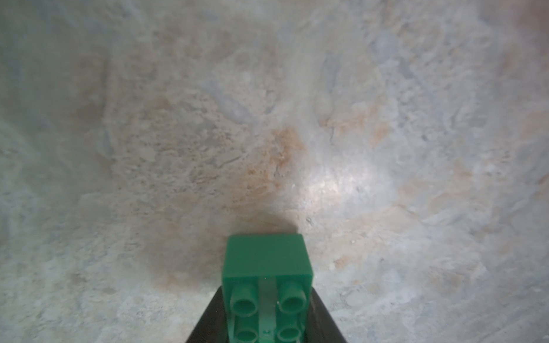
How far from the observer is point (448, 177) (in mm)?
83

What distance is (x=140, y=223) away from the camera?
2.96 inches

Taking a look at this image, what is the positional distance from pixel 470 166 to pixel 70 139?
144mm

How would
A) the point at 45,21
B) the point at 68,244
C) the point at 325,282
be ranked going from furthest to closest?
the point at 325,282 → the point at 68,244 → the point at 45,21

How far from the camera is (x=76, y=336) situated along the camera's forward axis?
3.72 inches

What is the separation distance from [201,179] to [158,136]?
0.73 inches

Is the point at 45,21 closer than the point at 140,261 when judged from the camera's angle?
Yes

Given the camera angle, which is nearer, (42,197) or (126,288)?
(42,197)

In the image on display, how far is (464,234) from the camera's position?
10.0 centimetres

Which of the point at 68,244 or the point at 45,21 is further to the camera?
the point at 68,244

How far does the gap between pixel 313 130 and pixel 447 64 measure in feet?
0.147

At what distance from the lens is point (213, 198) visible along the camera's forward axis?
0.073m

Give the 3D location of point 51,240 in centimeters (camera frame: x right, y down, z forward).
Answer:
(-8.6, 2.5, 7.3)

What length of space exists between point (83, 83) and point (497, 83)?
0.127 m

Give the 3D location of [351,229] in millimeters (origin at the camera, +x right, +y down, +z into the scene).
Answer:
(34, 25, 88)

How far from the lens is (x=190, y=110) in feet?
0.198

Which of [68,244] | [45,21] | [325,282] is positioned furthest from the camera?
[325,282]

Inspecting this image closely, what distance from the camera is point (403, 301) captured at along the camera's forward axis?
11.8 cm

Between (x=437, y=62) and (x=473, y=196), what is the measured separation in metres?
0.062

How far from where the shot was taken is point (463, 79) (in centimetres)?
6.7

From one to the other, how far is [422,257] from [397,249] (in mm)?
19

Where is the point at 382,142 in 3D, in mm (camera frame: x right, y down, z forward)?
(39, -9, 73)

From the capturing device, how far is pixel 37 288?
0.080m
